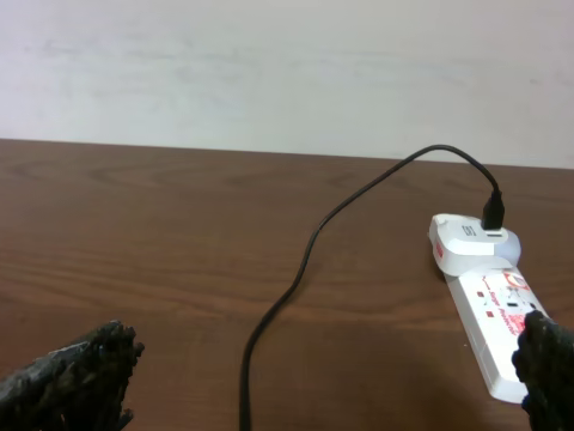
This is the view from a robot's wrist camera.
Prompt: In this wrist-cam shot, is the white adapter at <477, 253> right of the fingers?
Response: yes

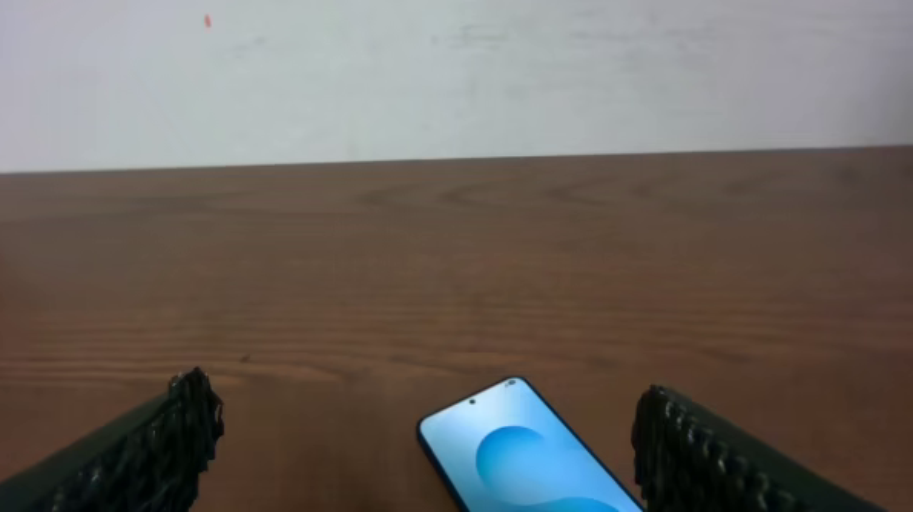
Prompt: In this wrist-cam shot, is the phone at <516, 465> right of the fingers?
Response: yes

